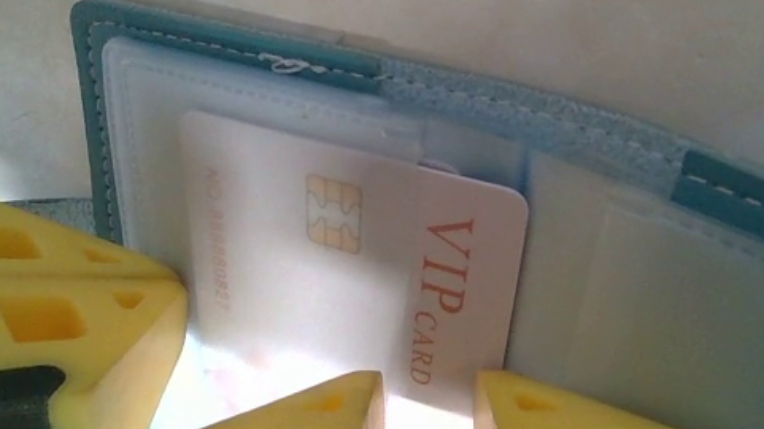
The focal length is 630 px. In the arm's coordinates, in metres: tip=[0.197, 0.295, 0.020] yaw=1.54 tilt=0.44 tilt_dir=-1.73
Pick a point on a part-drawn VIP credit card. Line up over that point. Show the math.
Part-drawn VIP credit card: at (285, 285)
Where the gripper would land: (435, 394)
Offset right in the picture ~ -0.025 m
Offset up in the picture ~ 0.013 m
Picture right, in the arm's axes = (cos(yaw), sin(yaw)) = (cos(1.54), sin(1.54)) = (0.031, 1.000)
Picture up, in the arm's axes = (-sin(yaw), cos(yaw)) = (-1.000, 0.031)
Move = offset right * picture right + offset up * picture up = -0.025 * (0.031, 1.000) + 0.013 * (-1.000, 0.031) = (-0.014, -0.025) m
Goal = tip + move = (0.197, 0.295) + (-0.014, -0.025) = (0.183, 0.270) m
Distance to move = sqrt((-0.014)**2 + (-0.025)**2) = 0.029 m
Lined up already (within 0.02 m)? 0.029 >= 0.02, so no
